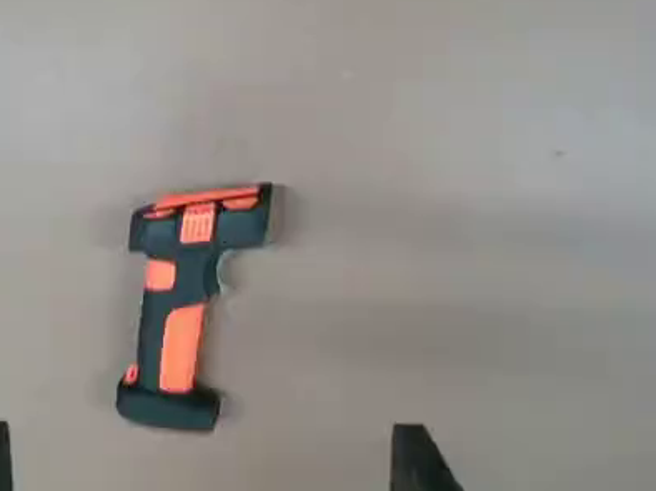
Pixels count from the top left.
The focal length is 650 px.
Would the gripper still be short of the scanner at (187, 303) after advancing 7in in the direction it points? yep
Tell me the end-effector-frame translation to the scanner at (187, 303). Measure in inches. left: 1.3in; down: 1.8in; forward: 11.9in
